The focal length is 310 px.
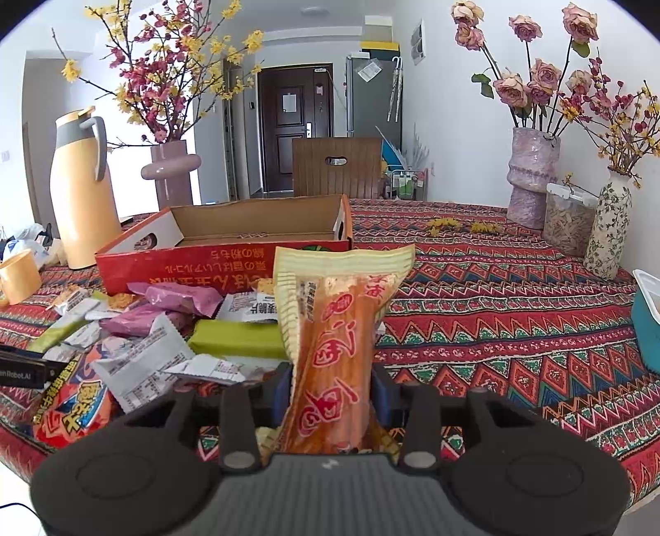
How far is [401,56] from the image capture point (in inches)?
92.46

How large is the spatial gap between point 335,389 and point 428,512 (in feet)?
0.27

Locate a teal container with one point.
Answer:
(648,326)

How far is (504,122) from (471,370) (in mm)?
1094

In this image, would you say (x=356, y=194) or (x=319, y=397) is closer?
(x=319, y=397)

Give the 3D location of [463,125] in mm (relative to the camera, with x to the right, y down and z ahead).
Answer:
(659, -861, 1249)

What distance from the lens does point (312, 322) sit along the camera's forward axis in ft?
0.51

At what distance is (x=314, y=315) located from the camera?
15.8 centimetres

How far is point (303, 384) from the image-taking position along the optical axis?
0.415 ft

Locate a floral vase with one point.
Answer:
(609, 231)

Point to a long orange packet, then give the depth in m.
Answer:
(338, 338), 0.140 m

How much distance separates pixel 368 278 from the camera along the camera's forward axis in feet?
0.56

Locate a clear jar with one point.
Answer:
(567, 219)

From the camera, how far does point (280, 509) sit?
0.04 metres

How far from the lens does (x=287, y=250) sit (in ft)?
0.61

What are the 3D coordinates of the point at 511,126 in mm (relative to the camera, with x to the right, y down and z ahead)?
(644, -613, 829)

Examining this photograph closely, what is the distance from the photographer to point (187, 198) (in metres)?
0.64

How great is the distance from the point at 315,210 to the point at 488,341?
1.091 ft

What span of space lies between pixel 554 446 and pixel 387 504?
0.135ft

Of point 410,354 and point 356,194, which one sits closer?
point 410,354

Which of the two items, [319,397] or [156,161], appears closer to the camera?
[319,397]
